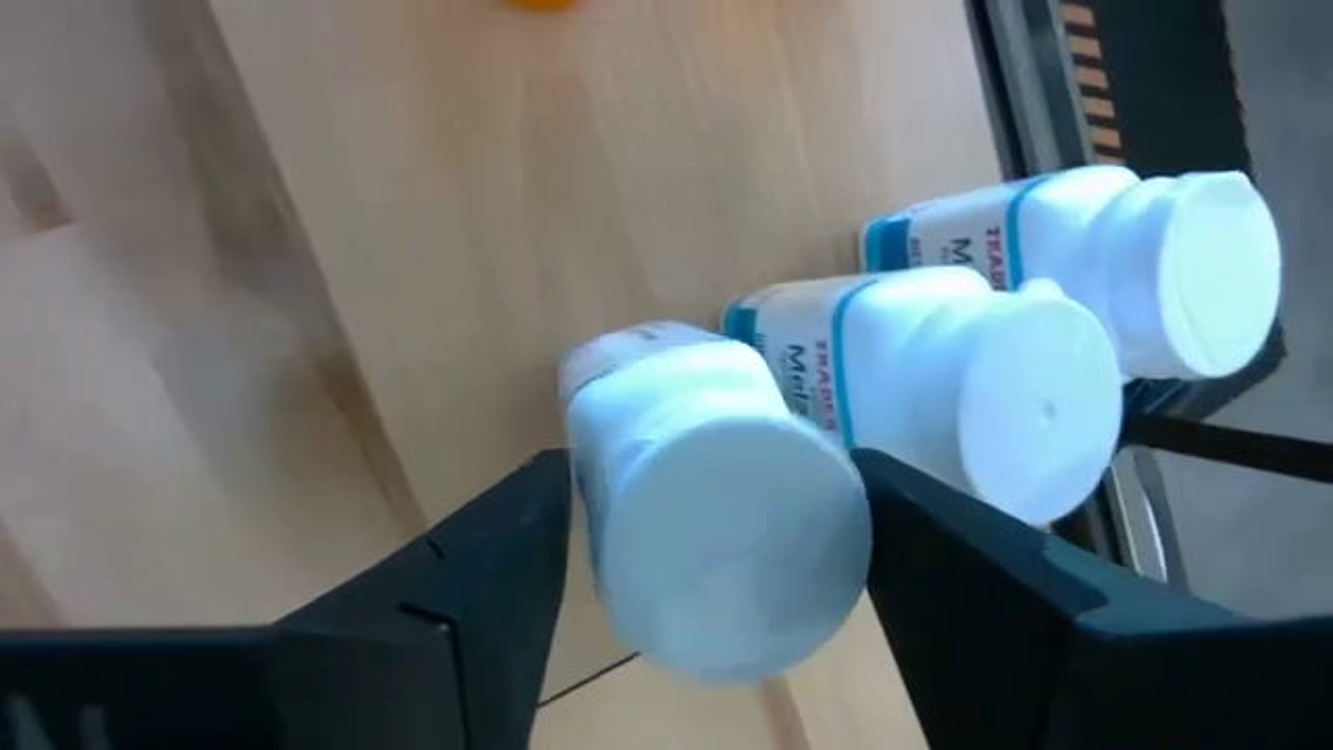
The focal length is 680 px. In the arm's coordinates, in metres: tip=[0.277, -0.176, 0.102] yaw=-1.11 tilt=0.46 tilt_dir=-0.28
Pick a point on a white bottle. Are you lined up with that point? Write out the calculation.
White bottle: pixel (717, 501)
Spot straight below the gripper: (734, 495)
Error right in the image ≈ -0.011 m
Error up in the image ≈ 0.003 m
Image right, in the arm's axes = (cos(yaw), sin(yaw)) = (cos(-1.11), sin(-1.11)) = (0.445, -0.896)
Image up, in the arm's axes = (-sin(yaw), cos(yaw)) = (0.896, 0.445)
Move = error right * image right + error up * image up = -0.011 * (0.445, -0.896) + 0.003 * (0.896, 0.445) = (-0.002, 0.011) m
Target = tip + move = (0.277, -0.176) + (-0.002, 0.011) = (0.275, -0.165) m
Length of the move = sqrt((-0.002)^2 + 0.011^2) = 0.011 m
Lined up (within 0.02 m)? 0.011 < 0.02, so yes
